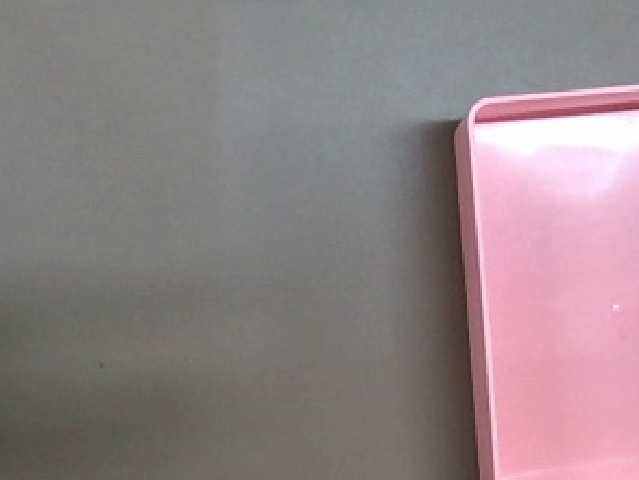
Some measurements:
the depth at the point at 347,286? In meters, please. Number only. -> 0.638
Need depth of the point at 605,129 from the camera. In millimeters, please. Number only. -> 631
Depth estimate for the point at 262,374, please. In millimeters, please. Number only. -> 643
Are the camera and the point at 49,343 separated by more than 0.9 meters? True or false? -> False
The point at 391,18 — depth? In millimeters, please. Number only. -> 620
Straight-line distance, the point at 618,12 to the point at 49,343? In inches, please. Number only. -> 19.4
